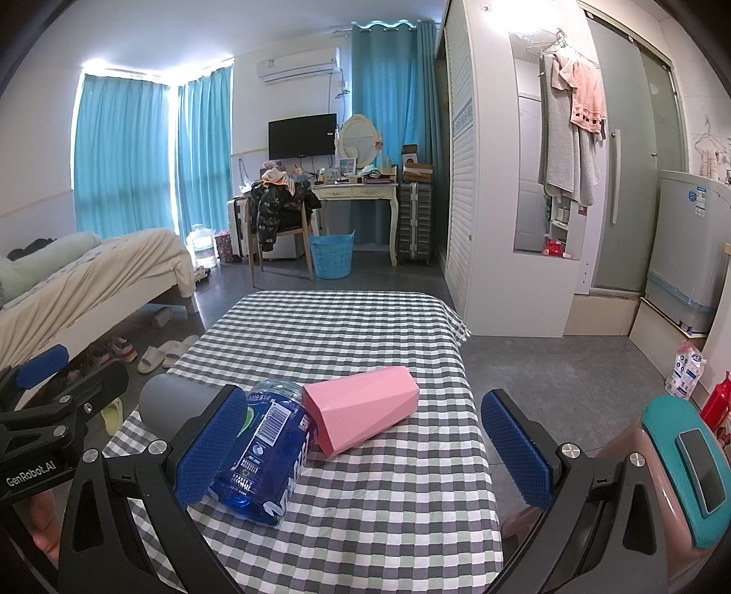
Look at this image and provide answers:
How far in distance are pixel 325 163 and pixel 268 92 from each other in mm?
1135

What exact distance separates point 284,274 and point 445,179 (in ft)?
5.337

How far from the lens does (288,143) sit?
8.035 feet

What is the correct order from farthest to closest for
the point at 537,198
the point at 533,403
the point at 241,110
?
1. the point at 241,110
2. the point at 537,198
3. the point at 533,403

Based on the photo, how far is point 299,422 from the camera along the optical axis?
0.650 ft

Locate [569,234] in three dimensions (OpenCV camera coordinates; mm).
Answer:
(991, -351, 1076)

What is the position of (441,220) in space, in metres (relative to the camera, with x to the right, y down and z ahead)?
(0.656, -0.753, 2.318)

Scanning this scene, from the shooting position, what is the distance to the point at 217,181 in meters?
2.870

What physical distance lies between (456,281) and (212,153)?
318.4 cm

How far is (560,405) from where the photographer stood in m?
0.857

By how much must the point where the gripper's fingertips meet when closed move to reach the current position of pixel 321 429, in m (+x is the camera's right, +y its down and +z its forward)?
(-0.036, 0.060, 0.076)

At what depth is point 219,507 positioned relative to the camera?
166 mm

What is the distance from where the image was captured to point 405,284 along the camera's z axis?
202.3 centimetres

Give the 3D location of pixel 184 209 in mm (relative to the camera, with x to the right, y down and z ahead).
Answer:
(-2414, -1301, 3022)

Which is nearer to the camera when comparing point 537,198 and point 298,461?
point 298,461

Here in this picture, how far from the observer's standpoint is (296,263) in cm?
255.5

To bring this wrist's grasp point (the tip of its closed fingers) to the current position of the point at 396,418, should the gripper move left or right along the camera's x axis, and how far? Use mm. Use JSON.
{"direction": "right", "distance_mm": 26}

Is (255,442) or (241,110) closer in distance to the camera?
(255,442)

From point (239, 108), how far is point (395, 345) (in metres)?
3.410

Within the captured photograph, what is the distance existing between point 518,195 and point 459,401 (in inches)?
44.61

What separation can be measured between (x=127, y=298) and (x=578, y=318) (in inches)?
95.90

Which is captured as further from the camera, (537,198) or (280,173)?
(280,173)

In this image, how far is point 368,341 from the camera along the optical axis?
0.404 metres

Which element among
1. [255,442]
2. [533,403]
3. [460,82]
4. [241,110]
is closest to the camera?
[255,442]

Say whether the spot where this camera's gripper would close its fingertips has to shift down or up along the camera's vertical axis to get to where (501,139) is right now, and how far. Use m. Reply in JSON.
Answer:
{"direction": "up", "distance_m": 0.753}

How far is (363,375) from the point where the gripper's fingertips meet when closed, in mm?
122

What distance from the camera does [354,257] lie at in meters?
2.654
